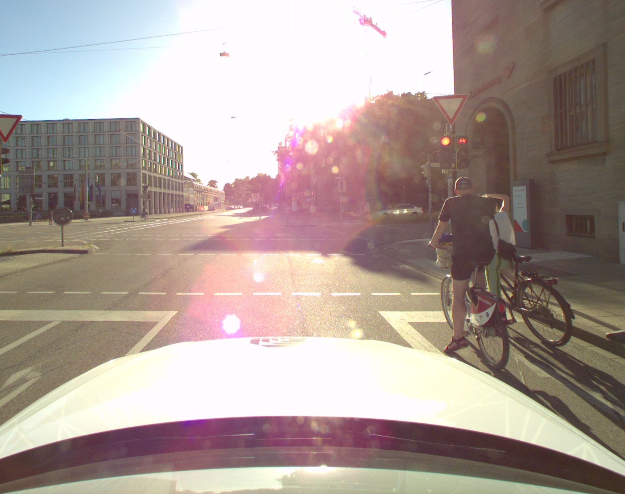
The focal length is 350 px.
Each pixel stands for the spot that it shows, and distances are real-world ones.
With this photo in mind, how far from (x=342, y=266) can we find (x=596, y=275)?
16.3 ft

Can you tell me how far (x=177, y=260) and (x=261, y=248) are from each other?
12.0 feet

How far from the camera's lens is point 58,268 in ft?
27.6

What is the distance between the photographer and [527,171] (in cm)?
1102

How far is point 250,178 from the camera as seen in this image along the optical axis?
75077 mm

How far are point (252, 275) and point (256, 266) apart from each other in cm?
108

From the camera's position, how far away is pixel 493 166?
1433cm

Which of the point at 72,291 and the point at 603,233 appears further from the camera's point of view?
the point at 603,233

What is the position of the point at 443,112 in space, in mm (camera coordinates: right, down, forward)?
(3060, -3171, 8416)

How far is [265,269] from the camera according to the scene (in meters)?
8.61

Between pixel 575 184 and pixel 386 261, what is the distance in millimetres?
4943

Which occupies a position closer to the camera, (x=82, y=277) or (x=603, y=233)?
(x=82, y=277)

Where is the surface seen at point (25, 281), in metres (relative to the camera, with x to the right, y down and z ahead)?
(-6.12, 0.74, 6.90)

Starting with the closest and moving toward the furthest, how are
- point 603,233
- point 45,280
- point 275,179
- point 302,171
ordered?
point 45,280, point 603,233, point 302,171, point 275,179

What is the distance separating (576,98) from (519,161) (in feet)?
7.53

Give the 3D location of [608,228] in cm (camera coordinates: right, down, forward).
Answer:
(656, -46, 869)

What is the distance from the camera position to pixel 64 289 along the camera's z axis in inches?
247

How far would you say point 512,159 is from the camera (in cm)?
1154

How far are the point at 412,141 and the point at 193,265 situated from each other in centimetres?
3962

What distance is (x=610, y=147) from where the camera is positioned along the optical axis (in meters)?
8.39

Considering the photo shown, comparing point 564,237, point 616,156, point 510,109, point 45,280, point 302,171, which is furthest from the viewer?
point 302,171

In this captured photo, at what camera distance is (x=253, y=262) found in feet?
31.9

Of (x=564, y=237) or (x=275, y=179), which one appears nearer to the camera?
(x=564, y=237)
